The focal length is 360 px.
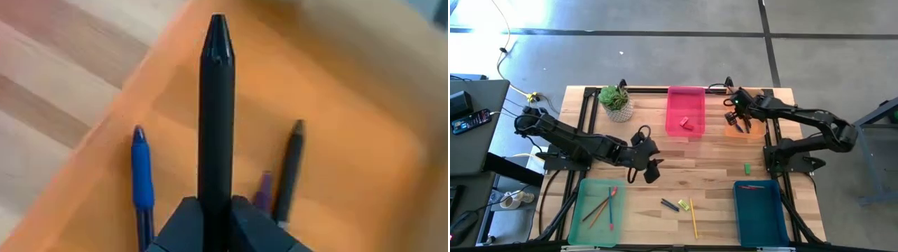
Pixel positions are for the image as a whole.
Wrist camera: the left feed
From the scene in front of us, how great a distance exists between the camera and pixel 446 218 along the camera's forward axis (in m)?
0.219

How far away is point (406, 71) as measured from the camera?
0.794 ft

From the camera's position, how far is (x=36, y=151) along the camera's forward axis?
188 millimetres

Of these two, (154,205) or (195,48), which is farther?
(195,48)

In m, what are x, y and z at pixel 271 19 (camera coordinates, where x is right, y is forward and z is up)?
(0.030, 0.248, 0.069)

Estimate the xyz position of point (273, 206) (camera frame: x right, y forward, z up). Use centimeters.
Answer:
(2.9, 22.1, -4.9)

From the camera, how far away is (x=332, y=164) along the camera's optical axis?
24.1 cm

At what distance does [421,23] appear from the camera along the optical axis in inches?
8.50

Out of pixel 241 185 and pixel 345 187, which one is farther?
pixel 345 187

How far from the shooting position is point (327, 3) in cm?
22.5

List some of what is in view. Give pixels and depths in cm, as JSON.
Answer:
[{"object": "black pen", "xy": [216, 118], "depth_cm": 9.2}, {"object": "blue pen", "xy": [142, 183], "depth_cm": 19.2}, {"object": "orange bin", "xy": [355, 163], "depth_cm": 24.6}, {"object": "dark pen", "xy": [290, 168], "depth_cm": 22.6}]

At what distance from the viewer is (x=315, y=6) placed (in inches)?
9.03

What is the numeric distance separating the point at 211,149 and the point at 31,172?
13.7cm

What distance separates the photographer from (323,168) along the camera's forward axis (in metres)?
0.238

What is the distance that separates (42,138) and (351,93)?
19.8cm

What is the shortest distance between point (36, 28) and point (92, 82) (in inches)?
1.78

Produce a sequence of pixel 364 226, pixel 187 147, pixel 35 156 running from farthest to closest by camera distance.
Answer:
pixel 364 226 → pixel 187 147 → pixel 35 156

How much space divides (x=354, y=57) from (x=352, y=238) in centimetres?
11.6
